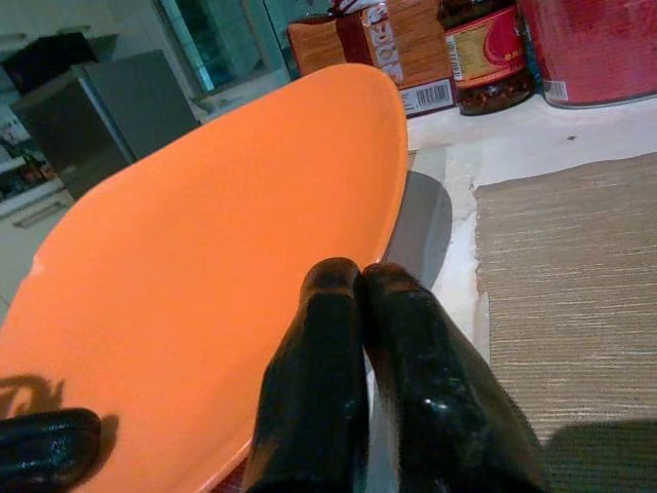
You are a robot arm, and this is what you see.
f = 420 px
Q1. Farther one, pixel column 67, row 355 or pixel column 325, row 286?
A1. It would be pixel column 67, row 355.

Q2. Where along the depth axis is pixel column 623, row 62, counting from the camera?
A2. Pixel column 623, row 62 sits about 24.6 centimeters away.

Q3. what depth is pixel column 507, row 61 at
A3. Depth: 32.2 centimeters.

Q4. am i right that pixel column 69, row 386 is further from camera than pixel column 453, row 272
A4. Yep.

